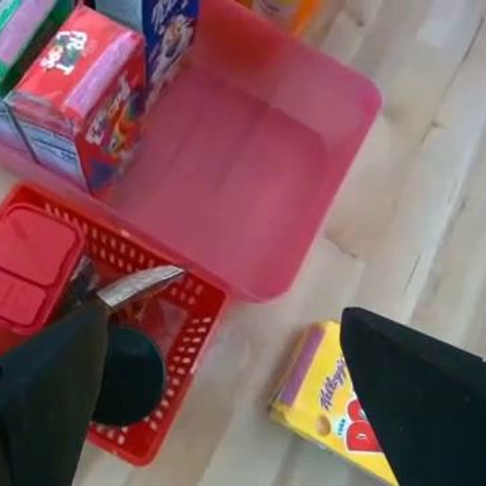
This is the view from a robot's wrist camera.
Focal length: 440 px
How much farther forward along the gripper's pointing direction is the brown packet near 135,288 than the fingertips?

10.3 centimeters

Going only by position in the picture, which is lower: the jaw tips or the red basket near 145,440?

The red basket near 145,440

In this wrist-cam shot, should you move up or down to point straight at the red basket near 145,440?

Down

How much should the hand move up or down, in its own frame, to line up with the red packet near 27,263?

Down: 3.1 centimeters

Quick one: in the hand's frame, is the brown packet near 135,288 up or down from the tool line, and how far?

Down: 3.9 centimeters

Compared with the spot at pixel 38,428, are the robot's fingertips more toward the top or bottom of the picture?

Top

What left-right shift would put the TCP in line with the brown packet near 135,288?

Left: 3.6 centimeters

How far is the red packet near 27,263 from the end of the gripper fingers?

15.2 centimeters

